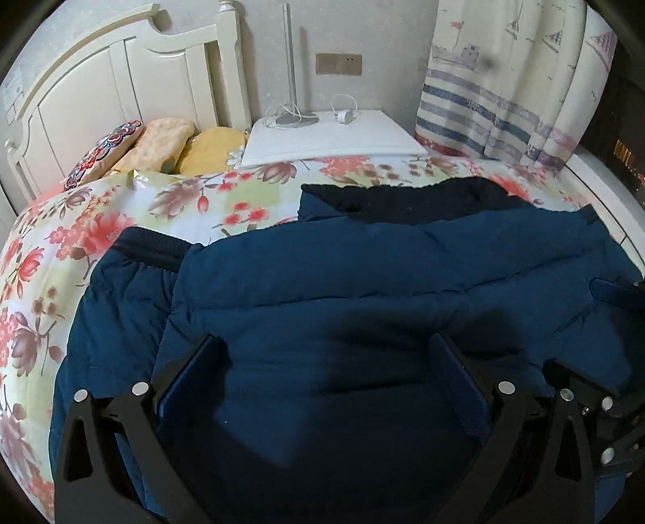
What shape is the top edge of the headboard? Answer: Curved, like an arch
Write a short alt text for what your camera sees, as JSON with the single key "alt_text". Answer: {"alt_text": "Two black grippers over a padded garment lying on a bed with a floral cover, with a headboard and a curtain behind."}
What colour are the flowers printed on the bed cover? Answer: The flowers are mostly pink and red.
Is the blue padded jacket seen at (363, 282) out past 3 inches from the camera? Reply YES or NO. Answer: YES.
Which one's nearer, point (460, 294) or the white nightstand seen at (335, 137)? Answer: Point (460, 294).
